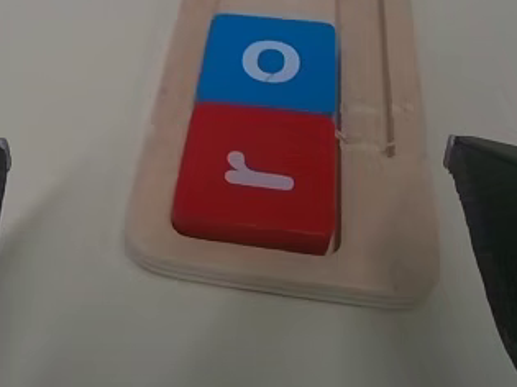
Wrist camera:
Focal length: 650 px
Measured side to side, is the red block at (260, 168) larger than 2 centimetres? Reply YES or NO.
=> YES
distance from the blue block at (263, 61) to the red block at (260, 168) (cm)? Number only.
=> 3.2
Find the true width of the blue block at (263, 61). I need it in cm. Number only.
=> 3.1
What's the range from the camera to the red block at (260, 168) (cm)? Number only.
=> 13.3
Depth estimate for the blue block at (263, 61), please. I need it in cm. Number only.
=> 15.5
